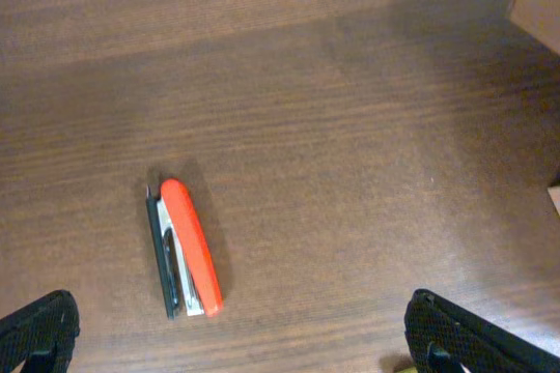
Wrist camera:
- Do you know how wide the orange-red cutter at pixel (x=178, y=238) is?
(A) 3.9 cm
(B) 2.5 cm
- A
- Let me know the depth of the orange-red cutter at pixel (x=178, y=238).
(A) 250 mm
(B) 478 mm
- A
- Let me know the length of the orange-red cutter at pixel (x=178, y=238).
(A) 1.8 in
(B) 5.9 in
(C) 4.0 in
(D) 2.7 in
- C
